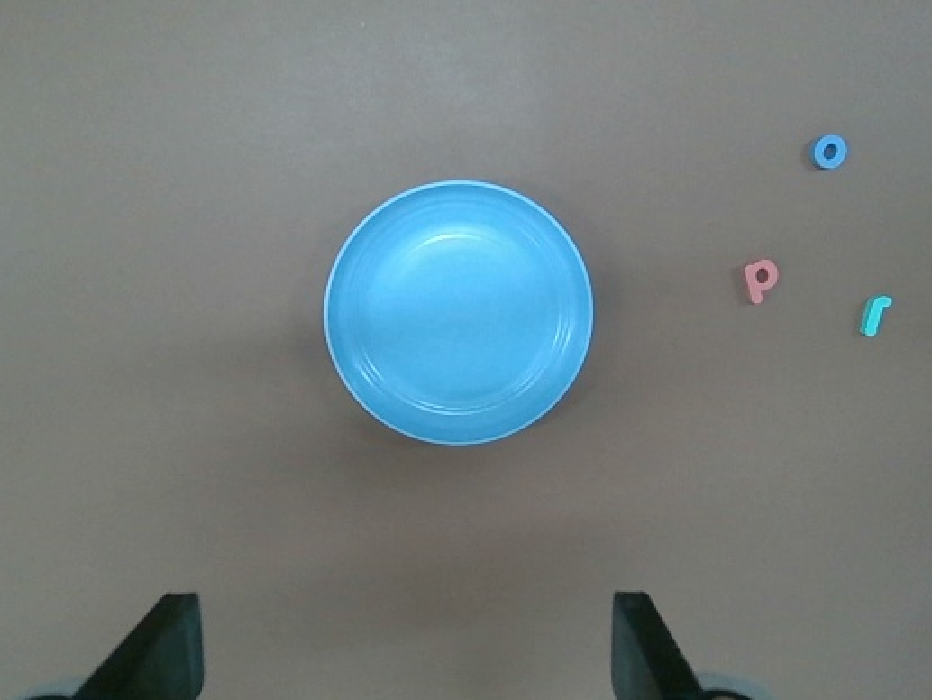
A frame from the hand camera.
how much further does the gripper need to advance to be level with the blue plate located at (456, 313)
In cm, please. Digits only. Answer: 37.2
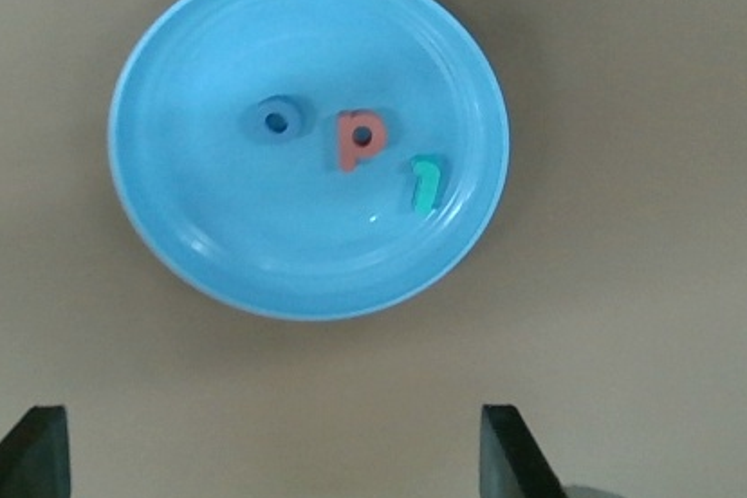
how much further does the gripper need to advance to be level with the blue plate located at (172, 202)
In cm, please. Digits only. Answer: 20.8
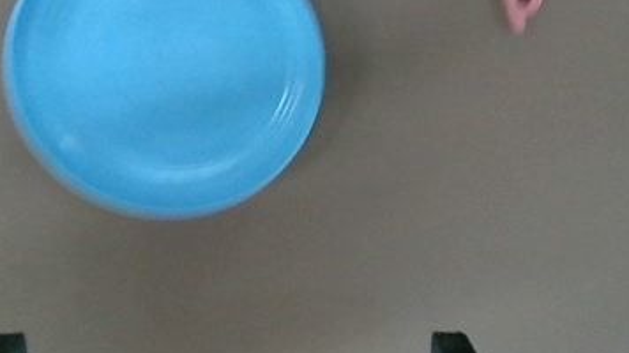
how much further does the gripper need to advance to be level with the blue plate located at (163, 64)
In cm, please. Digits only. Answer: 28.8
